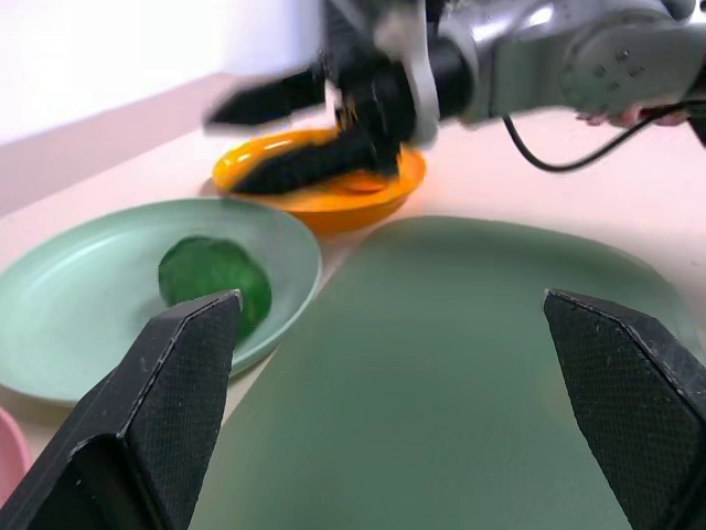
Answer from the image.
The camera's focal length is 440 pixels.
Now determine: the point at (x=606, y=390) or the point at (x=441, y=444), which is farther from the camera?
the point at (x=441, y=444)
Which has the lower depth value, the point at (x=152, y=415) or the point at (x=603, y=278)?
the point at (x=152, y=415)
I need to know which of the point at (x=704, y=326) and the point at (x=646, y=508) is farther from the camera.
the point at (x=704, y=326)
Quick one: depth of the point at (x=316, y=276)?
25.9 cm
